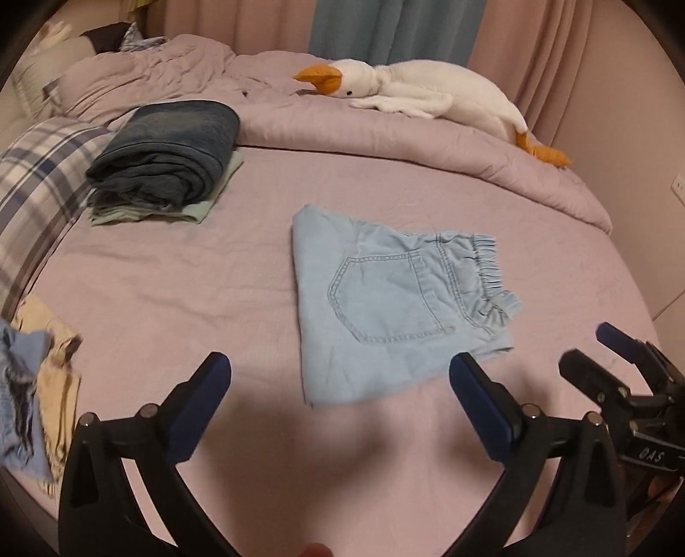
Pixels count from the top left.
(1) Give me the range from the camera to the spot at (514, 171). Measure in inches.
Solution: 22.4 inches or so.
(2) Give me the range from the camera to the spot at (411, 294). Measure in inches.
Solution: 11.9 inches or so.
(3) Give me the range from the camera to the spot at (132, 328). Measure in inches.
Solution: 8.7 inches or so.
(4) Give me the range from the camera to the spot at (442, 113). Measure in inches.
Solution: 24.2 inches or so.
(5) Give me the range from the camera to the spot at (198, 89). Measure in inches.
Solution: 18.4 inches or so.
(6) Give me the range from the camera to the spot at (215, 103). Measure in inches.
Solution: 14.5 inches or so.
